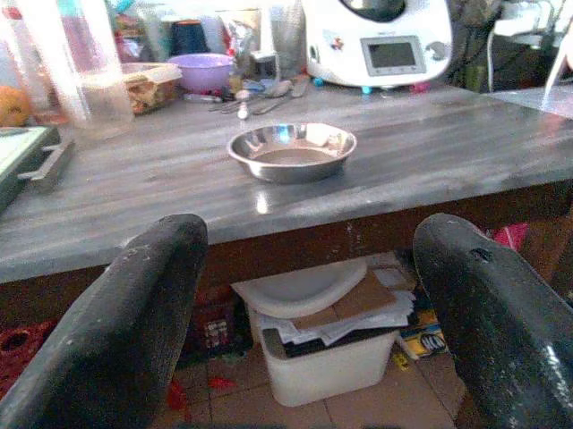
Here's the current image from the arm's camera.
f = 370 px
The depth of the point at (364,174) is 372 mm.
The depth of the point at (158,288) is 66 mm.
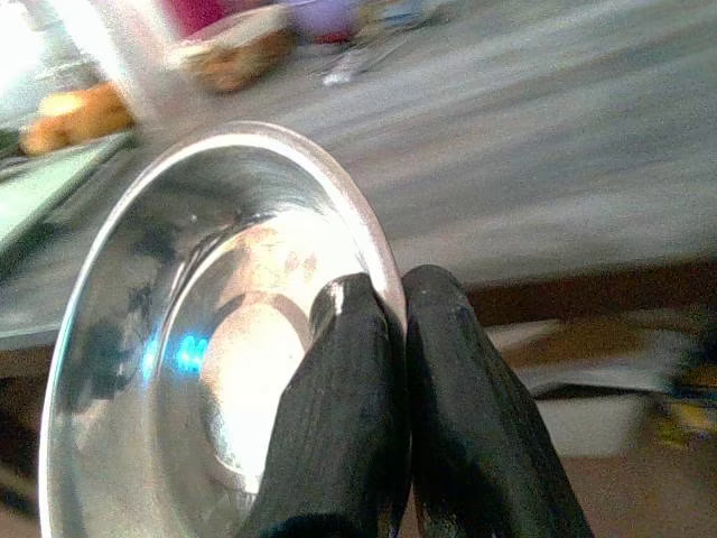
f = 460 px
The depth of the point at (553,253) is 203 mm.
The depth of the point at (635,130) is 247 mm.
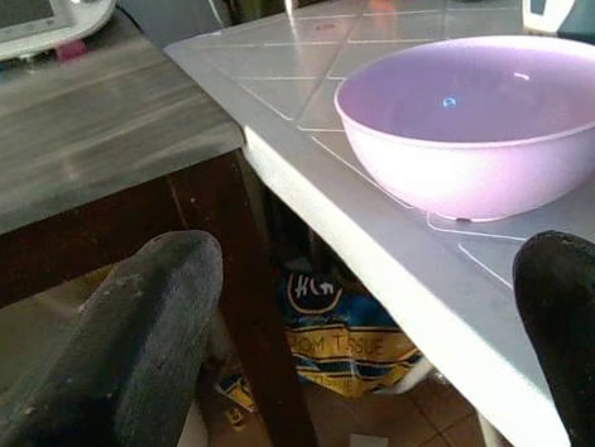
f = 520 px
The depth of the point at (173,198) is 413 mm.
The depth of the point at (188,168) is 404 mm.
